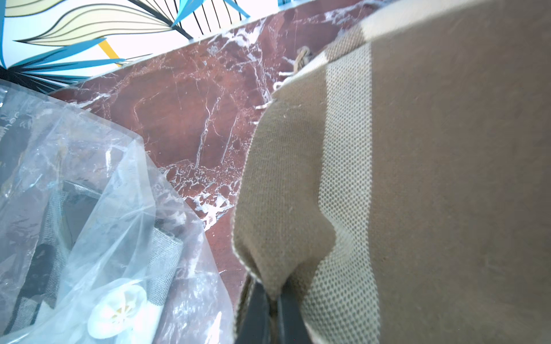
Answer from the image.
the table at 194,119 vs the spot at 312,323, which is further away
table at 194,119
